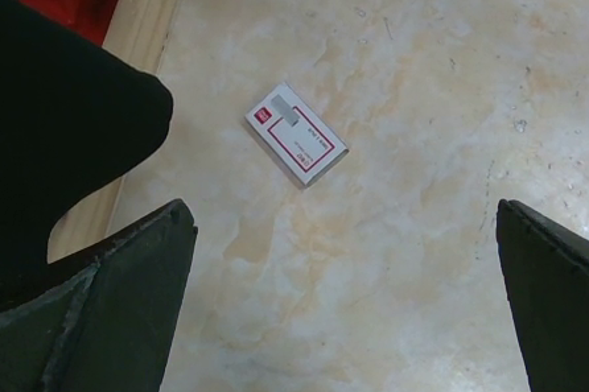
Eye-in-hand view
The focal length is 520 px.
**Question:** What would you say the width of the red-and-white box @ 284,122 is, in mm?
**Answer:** 38mm

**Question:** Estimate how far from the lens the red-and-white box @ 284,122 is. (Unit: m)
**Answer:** 0.360m

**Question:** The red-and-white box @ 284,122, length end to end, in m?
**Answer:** 0.069m

